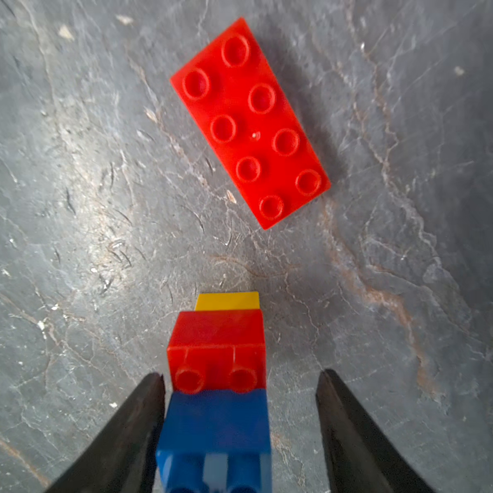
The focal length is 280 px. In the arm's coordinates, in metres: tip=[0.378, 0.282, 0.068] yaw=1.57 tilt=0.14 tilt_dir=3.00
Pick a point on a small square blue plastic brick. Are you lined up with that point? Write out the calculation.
Small square blue plastic brick: at (213, 445)
Spot straight below the gripper: (241, 397)
Error right in the image ≈ -0.008 m
Error up in the image ≈ 0.004 m
Image right, in the arm's axes = (cos(yaw), sin(yaw)) = (cos(1.57), sin(1.57)) = (0.001, 1.000)
Image up, in the arm's axes = (-sin(yaw), cos(yaw)) = (-1.000, 0.001)
Move = error right × image right + error up × image up = -0.008 × (0.001, 1.000) + 0.004 × (-1.000, 0.001) = (-0.004, -0.008) m
New position = tip + move = (0.378, 0.282) + (-0.004, -0.008) = (0.374, 0.274) m
Distance to move = √((-0.004)² + (-0.008)²) = 0.009 m
Lined up (within 0.02 m)? 0.009 < 0.02, so yes
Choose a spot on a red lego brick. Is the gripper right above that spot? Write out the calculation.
Red lego brick: at (227, 86)
Spot straight below the gripper: (241, 397)
Error right in the image ≈ -0.005 m
Error up in the image ≈ 0.094 m
Image right, in the arm's axes = (cos(yaw), sin(yaw)) = (cos(1.57), sin(1.57)) = (0.001, 1.000)
Image up, in the arm's axes = (-sin(yaw), cos(yaw)) = (-1.000, 0.001)
Move = error right × image right + error up × image up = -0.005 × (0.001, 1.000) + 0.094 × (-1.000, 0.001) = (-0.094, -0.005) m
New position = tip + move = (0.378, 0.282) + (-0.094, -0.005) = (0.284, 0.277) m
Distance to move = √((-0.094)² + (-0.005)²) = 0.094 m
Lined up (within 0.02 m)? 0.094 ≥ 0.02, so no
